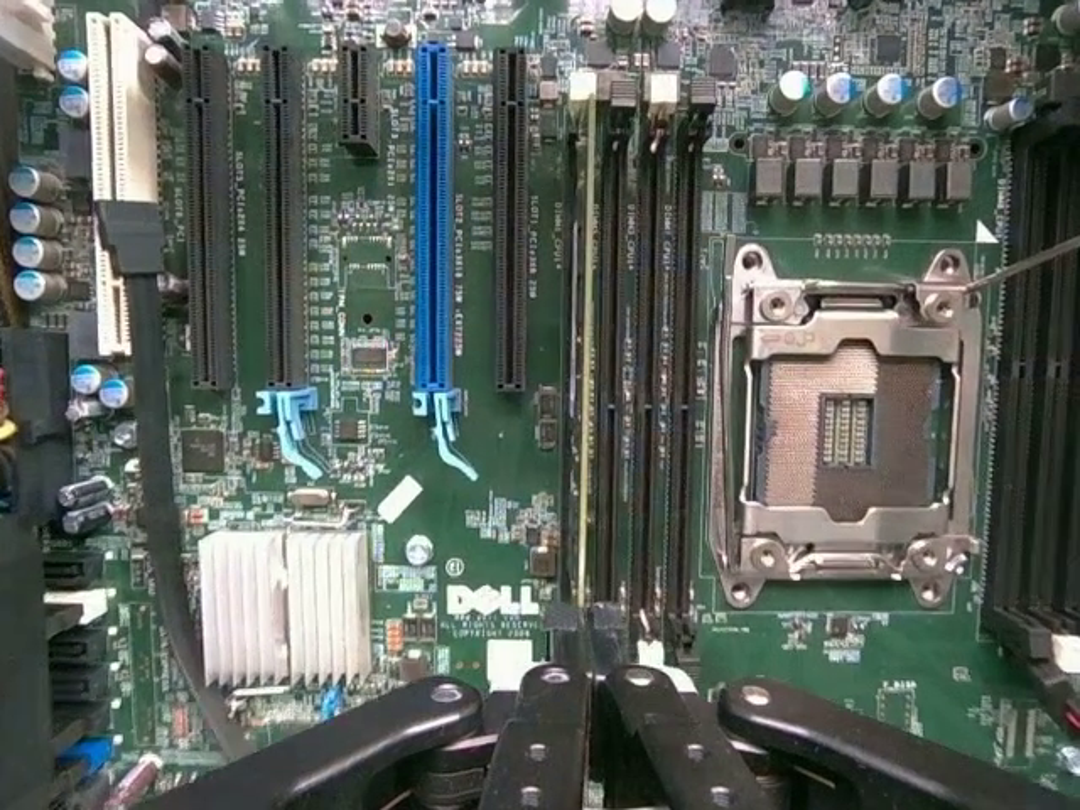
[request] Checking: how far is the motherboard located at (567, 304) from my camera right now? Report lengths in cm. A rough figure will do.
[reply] It's 18 centimeters away.
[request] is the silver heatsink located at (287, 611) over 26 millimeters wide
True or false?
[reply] True
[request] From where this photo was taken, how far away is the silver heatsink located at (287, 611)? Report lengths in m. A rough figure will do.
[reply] Estimated at 0.19 meters.
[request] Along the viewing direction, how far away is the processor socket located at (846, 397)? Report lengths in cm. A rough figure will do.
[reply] It's roughly 19 centimeters from the lens.
